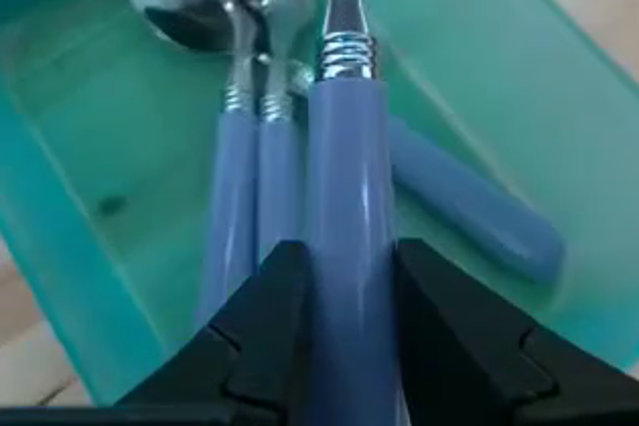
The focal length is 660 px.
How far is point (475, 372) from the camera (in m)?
0.066
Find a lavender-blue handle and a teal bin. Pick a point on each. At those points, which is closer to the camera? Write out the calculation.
Lavender-blue handle: pixel (520, 238), depth ≈ 18.7 cm
Teal bin: pixel (74, 104), depth ≈ 21.2 cm
Depths: 18.7 < 21.2
Closer: lavender-blue handle
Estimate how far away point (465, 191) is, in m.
0.191
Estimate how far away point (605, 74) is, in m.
0.214
